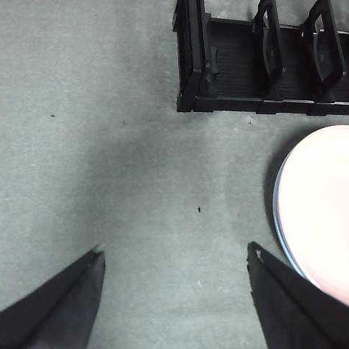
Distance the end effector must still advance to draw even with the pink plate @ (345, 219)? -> Around 8.7 inches.
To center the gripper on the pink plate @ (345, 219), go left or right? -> Right.
